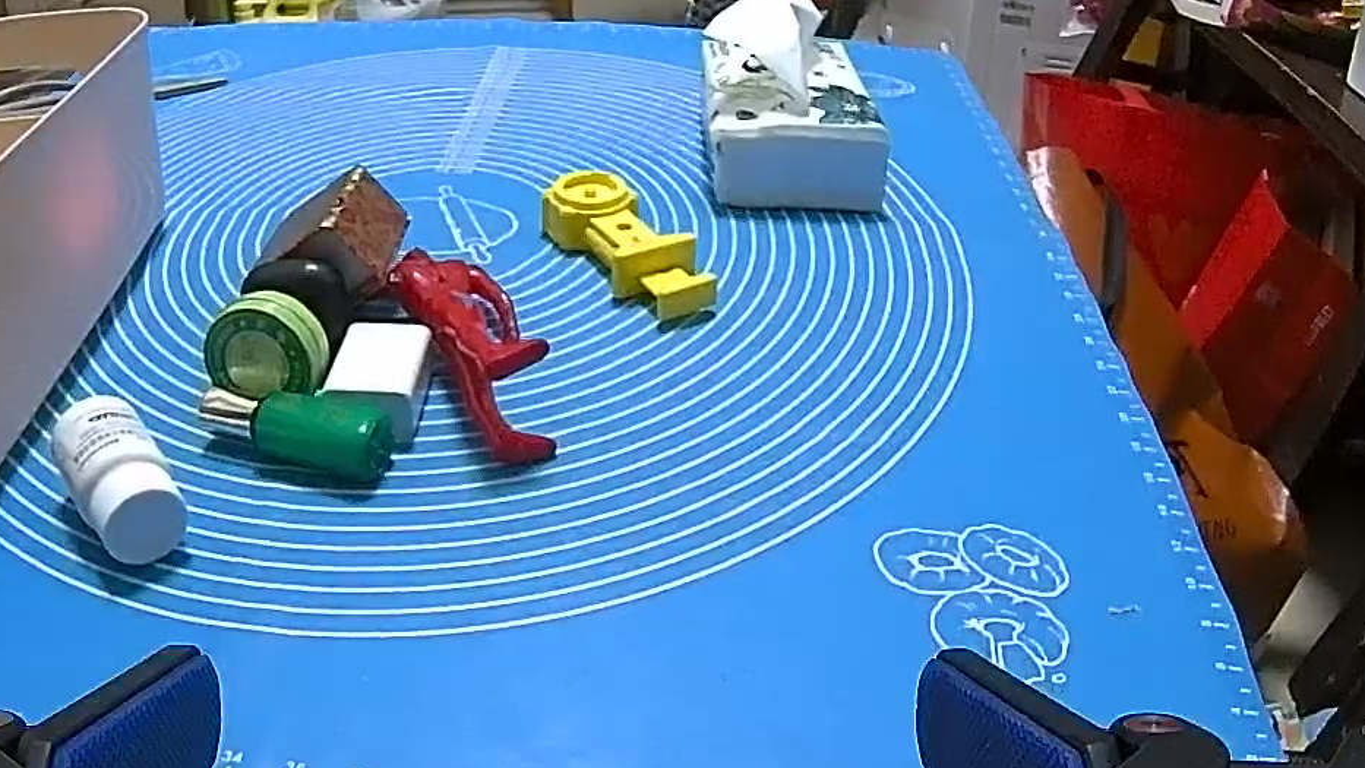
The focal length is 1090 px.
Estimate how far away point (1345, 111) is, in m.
0.745
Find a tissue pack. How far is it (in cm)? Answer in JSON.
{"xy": [790, 113], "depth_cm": 55.3}
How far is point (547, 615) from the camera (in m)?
0.353
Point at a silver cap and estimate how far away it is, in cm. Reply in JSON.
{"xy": [228, 410], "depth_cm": 40.7}
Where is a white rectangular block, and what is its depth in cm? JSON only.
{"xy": [381, 369], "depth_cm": 42.3}
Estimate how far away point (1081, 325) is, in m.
0.493
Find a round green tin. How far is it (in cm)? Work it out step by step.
Pixel: (267, 343)
Edges: (267, 291), (267, 397)
Size in the image = 397 - 291 = 106 px
Actual size ≈ 4.2 cm
Distance from the camera = focal length · actual size / size in the image = 1090 · 4.2 / 106 = 43.2 cm
